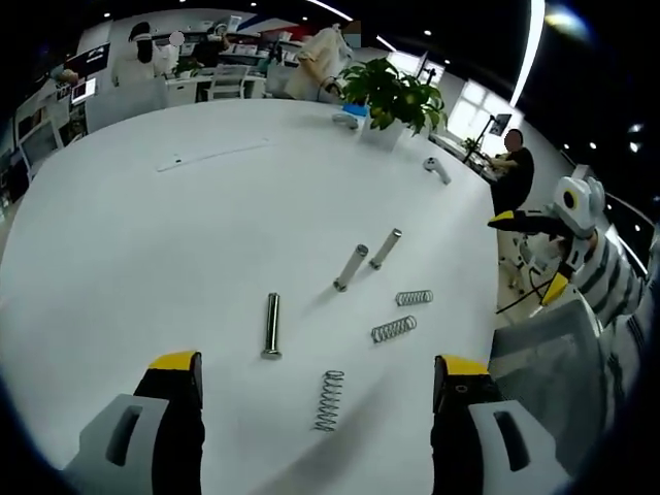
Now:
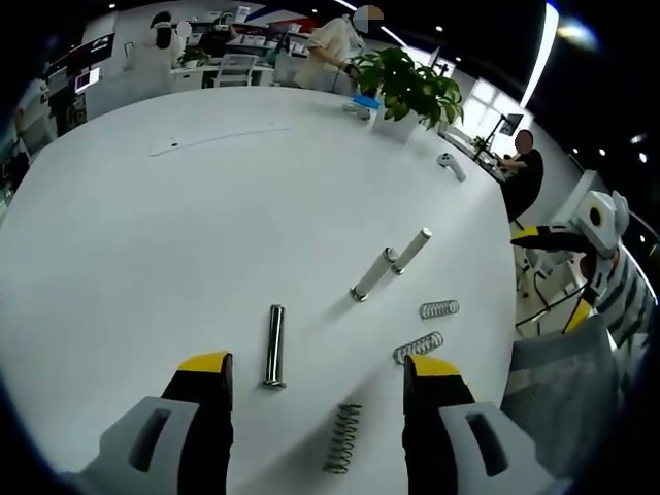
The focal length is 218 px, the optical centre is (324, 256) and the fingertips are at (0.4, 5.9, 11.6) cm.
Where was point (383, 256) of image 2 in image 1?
[356, 251]
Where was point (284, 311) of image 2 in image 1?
[279, 298]
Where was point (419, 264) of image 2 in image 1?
[397, 260]
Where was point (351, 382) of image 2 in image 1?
[334, 355]
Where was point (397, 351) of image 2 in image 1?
[374, 330]
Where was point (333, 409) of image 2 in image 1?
[320, 377]
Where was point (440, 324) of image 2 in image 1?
[416, 310]
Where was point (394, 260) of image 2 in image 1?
[366, 255]
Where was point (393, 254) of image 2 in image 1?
[364, 249]
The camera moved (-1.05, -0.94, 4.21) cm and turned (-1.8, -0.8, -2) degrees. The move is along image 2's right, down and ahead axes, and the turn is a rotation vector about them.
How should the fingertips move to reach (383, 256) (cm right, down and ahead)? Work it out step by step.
In image 1: (356, 251)
Lens distortion: small
With the camera's turn undone = (356, 251) rotated by (1.8, 0.8, 2) degrees = (359, 245)
Parallax in x = 359 - 383 = -24 px
Pixels from centre = 359 - 324 = 35 px
Depth = (focal length * move right - pixels from centre * move ahead) / parallax = (218 * (-1.05) - 35 * 4.21) / (-24) = (-228.9 - 147.35) / (-24) = -376.25 / (-24) = 15.7 cm
Right of the camera = (x - centre x) * depth / focal length = (383 - 324) * 15.7 / 218 = 4.2 cm
Down from the camera = (y - centre y) * depth / focal length = (256 - 256) * 15.7 / 218 = 0.0 cm
From the fingertips = (right, down, depth) - fingertips = (4.2, 0.0, 15.7) - (0.4, 5.9, 11.6) = (3.8, -5.9, 4.1) cm
Is that point where the fingertips would close? no
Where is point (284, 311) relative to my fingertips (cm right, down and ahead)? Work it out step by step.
In image 1: (279, 298)
Lens distortion: small
With the camera's turn undone = (279, 298) rotated by (1.8, 0.8, 2) degrees = (281, 289)
Parallax in y = 289 - 311 = -22 px
Pixels from centre = 289 - 256 = 33 px
Depth = (focal length * move down - pixels from centre * move ahead) / parallax = (218 * (-0.94) - 33 * 4.21) / (-22) = (-204.92 - 138.93) / (-22) = -343.85 / (-22) = 15.6 cm
Right of the camera ≈ -3.0 cm
Down from the camera ≈ 4.1 cm
From the fingertips = (right, down, depth) - fingertips = (-3.0, 4.1, 15.6) - (0.4, 5.9, 11.6) = (-3.4, -1.8, 4.0) cm
Is that point where the fingertips would close? no
